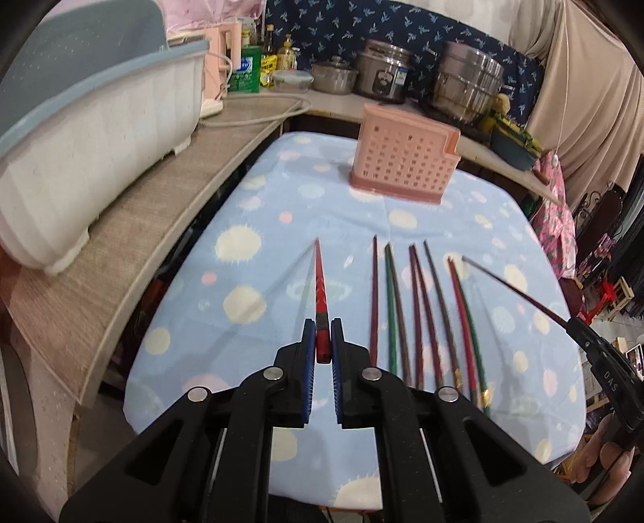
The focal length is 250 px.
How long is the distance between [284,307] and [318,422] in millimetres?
128

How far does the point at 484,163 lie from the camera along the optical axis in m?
0.640

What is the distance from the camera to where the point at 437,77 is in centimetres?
68.5

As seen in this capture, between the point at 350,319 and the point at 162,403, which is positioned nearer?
the point at 162,403

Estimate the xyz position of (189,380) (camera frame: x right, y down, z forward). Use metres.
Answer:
(-0.130, 0.117, 0.195)

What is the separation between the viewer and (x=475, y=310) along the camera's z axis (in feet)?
0.954

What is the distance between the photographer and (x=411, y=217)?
1.308 feet

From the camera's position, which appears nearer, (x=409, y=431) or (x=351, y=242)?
(x=409, y=431)

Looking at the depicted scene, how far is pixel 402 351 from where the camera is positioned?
0.807 ft

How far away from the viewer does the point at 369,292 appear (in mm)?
292

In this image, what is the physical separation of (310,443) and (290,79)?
949 mm

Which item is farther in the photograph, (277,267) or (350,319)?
(277,267)

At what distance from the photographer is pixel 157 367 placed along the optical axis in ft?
0.640

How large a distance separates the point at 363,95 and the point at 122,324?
1.051 meters

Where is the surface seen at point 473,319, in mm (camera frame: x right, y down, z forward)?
(201, 78, 281)

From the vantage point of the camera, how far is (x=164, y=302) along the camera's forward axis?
0.243 m

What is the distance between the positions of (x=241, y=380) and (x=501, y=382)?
30.6 centimetres

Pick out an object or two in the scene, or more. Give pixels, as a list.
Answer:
- red chopstick (319,290)
